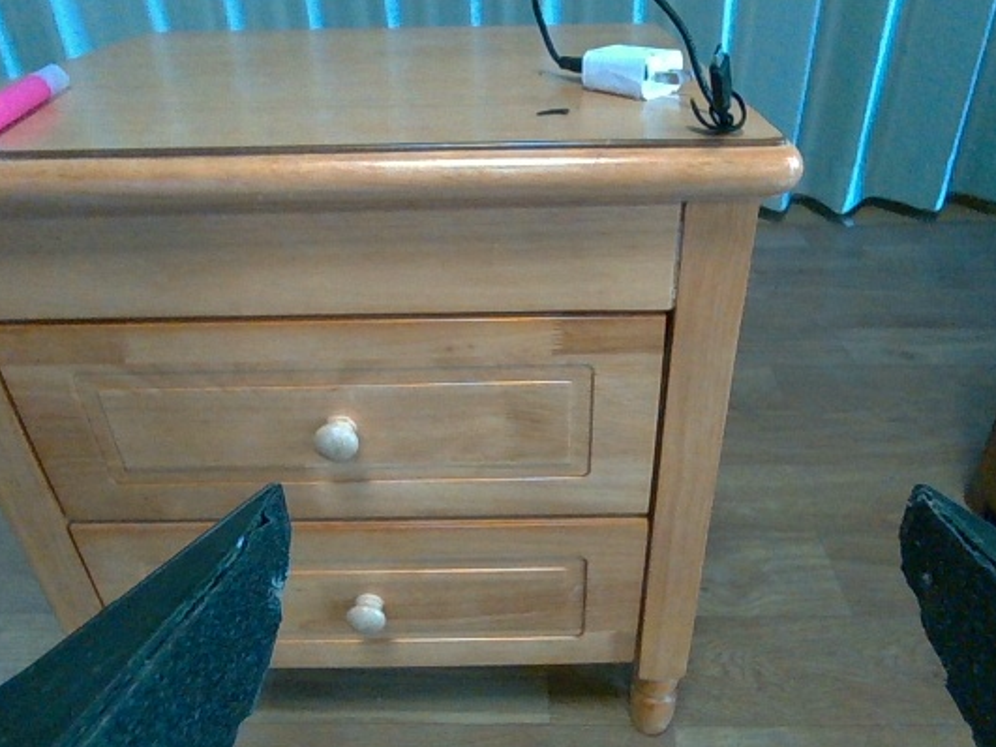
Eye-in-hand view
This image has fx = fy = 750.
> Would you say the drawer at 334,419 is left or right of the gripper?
Left.
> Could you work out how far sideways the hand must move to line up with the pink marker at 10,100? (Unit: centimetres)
Left by 28.8cm.
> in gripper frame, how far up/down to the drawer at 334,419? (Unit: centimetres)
Down by 19.0cm.
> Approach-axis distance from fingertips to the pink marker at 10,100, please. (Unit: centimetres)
About 33.8cm.
